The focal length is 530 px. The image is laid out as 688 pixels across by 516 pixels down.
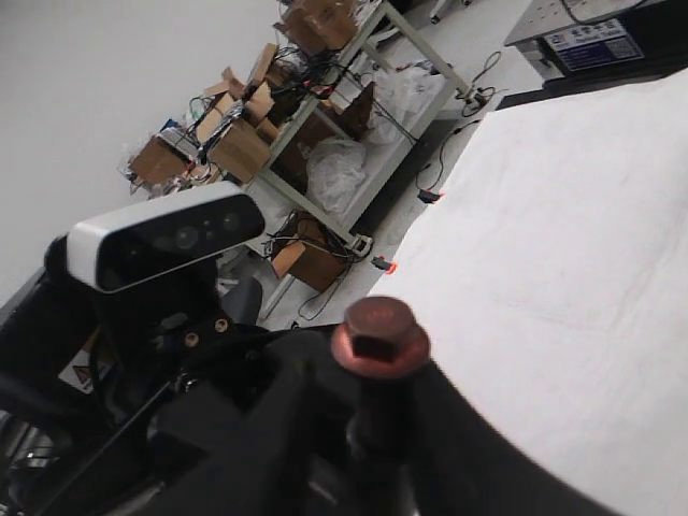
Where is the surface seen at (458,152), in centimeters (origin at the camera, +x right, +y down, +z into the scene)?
(53.2, -40.5, 257.7)

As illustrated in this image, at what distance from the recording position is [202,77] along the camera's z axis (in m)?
3.868

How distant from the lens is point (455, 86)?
9.067 ft

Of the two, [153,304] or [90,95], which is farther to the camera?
[90,95]

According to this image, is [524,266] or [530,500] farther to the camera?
[524,266]

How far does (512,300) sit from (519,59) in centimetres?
243.3

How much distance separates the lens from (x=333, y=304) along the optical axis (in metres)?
2.592

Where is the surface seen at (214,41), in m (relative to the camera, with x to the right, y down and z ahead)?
(-0.984, -1.417, 3.889)

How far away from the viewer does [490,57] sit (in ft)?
9.721

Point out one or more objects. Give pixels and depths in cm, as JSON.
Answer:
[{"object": "metal shelf rack", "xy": [317, 215], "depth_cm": 262.4}]

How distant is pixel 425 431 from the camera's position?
0.093 meters

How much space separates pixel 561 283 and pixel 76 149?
376.5cm

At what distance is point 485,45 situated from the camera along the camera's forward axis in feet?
10.294

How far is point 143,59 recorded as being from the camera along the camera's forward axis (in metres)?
3.712

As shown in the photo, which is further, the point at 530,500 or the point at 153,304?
the point at 153,304

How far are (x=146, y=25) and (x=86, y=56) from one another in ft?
1.503

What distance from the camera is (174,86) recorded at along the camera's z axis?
378.4cm

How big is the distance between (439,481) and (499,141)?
727 mm
